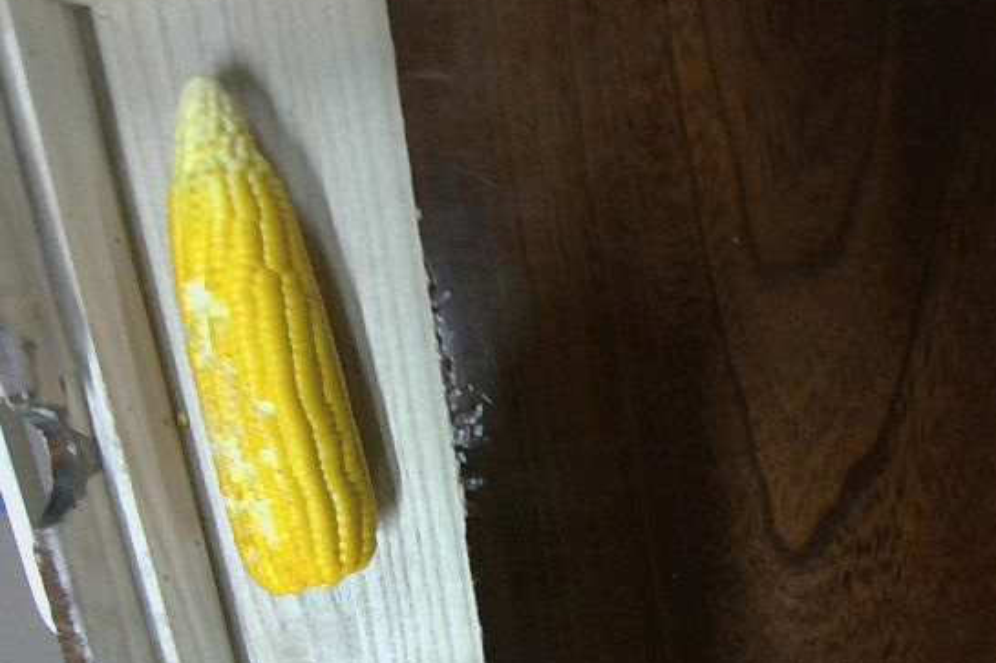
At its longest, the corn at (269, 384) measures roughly 182 millimeters.
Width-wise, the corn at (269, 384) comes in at 47 millimeters.
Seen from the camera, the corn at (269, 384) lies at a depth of 286 millimeters.
